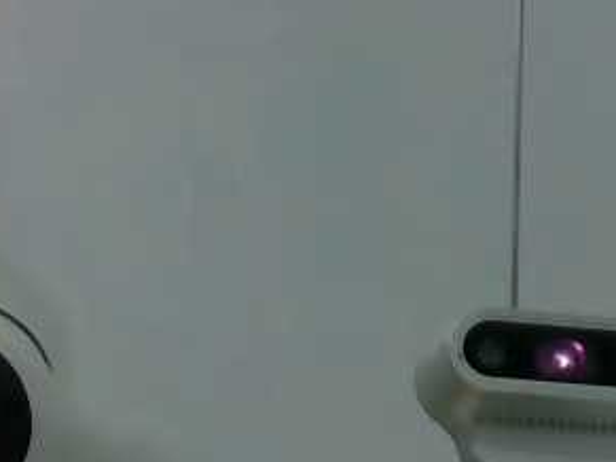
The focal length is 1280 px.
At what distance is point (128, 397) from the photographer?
0.72 m

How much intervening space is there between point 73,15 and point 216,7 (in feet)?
0.26

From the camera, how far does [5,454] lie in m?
0.41

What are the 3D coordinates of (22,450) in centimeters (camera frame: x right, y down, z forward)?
(-9.2, 7.1, 41.2)

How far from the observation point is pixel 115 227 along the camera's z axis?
0.72 metres

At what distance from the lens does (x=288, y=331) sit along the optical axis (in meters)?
0.71

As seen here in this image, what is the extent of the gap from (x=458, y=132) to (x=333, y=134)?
0.226 feet

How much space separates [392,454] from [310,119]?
0.19 meters

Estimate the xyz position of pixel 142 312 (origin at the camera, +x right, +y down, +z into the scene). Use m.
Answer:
(-0.092, 0.046, 0.717)

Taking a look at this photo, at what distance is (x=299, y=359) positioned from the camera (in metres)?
0.72

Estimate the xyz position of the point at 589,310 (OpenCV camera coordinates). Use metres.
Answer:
(0.157, 0.044, 0.710)

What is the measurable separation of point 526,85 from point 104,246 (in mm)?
249

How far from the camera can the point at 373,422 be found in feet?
2.35

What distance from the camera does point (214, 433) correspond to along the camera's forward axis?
718 millimetres

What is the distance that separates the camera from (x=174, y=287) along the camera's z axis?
71.6cm

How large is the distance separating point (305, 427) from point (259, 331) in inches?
2.36

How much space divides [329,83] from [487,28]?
0.301 ft

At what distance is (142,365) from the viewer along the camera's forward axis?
0.72 meters
